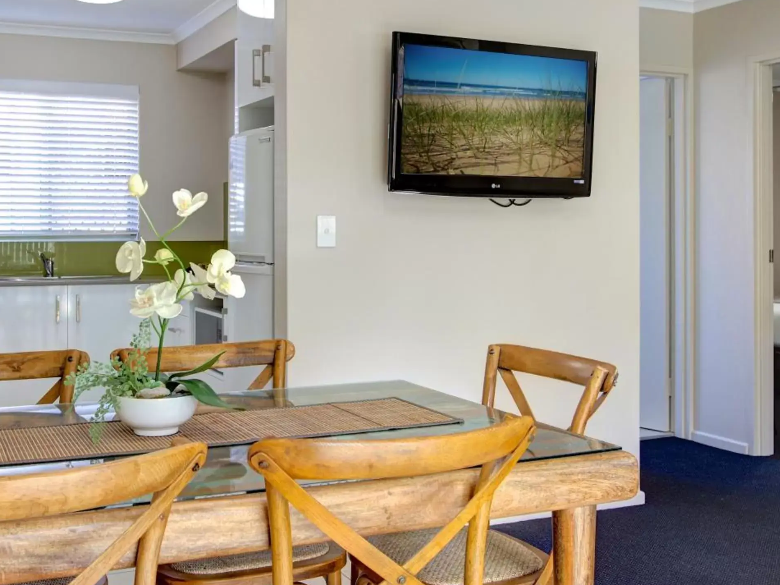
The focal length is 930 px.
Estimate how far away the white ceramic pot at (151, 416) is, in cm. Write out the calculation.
Edge pixels: (116, 413), (195, 412)
Physical size ≈ 16.1 cm
Size in the image = sqrt((195 - 116)^2 + (413 - 412)^2) = 79 px
Depth = focal length * physical size / size in the image = 930 * 16.1 / 79 = 189.5 cm
